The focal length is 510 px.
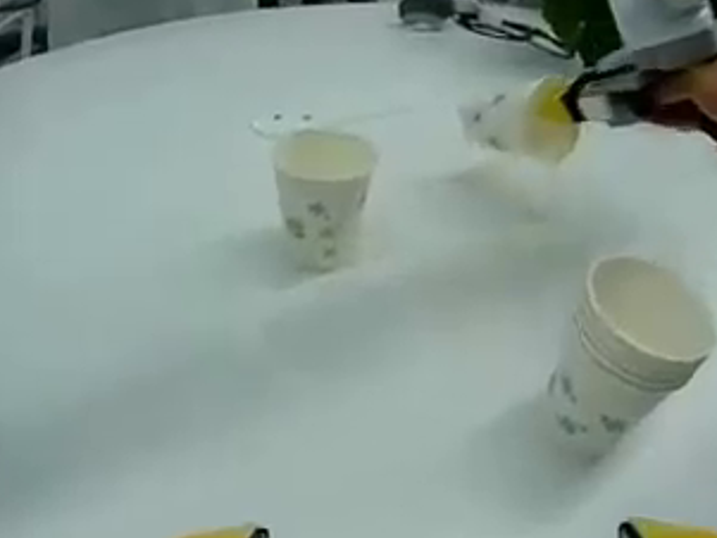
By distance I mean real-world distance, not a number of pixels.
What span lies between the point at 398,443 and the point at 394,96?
51.3 centimetres

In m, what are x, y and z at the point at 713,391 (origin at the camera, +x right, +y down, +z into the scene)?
(0.268, 0.092, 0.307)

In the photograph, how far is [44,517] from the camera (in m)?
0.220

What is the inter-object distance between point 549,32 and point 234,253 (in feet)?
3.448

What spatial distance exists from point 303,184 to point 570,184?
0.330m

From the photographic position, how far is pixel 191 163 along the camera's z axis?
49.7 cm

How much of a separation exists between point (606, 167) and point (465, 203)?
23.3 cm

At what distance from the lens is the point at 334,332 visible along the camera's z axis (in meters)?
0.339

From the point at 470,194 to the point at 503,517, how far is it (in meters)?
0.320

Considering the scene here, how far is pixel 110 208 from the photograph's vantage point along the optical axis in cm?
43.3

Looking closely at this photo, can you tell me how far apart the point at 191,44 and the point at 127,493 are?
796mm

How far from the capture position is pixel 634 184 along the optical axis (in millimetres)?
541

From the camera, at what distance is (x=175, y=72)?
70.3 centimetres

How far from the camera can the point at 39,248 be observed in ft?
1.269

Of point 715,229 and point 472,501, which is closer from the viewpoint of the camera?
point 472,501

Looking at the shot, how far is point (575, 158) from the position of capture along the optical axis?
1.872 ft

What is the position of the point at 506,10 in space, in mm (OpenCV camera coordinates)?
(384, -734, 1240)

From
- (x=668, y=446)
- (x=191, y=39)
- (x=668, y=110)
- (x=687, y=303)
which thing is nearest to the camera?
(x=687, y=303)

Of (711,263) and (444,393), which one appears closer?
(444,393)

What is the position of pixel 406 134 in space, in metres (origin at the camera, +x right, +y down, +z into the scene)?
(0.052, -0.157, 0.571)

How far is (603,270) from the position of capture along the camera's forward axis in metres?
0.244

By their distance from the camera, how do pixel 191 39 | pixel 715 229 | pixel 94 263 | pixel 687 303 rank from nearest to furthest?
pixel 687 303 < pixel 94 263 < pixel 715 229 < pixel 191 39

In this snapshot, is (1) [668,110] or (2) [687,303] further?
(1) [668,110]
